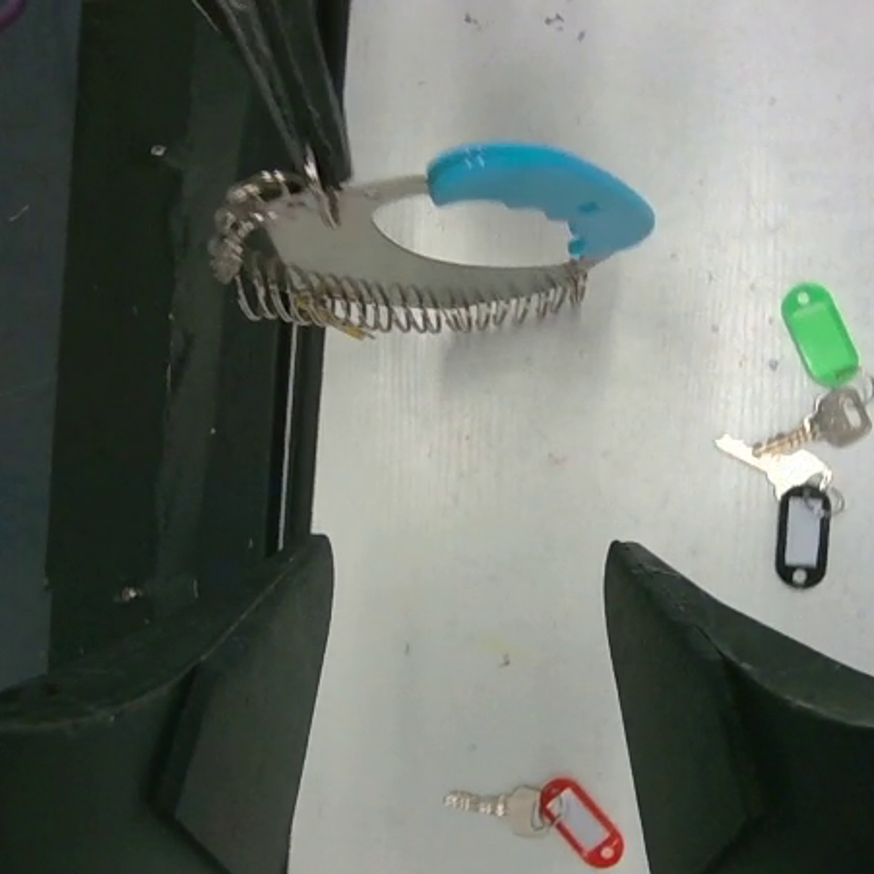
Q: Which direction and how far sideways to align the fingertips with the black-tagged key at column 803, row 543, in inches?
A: 5.9 inches right or so.
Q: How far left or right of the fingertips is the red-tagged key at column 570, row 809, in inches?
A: It comes to 1.8 inches right.
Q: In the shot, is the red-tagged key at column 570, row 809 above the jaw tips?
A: No.
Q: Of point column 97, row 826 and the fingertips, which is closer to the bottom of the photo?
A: Point column 97, row 826 is closer to the bottom edge than the fingertips.
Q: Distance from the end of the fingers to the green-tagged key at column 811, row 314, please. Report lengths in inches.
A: Something like 10.4 inches.
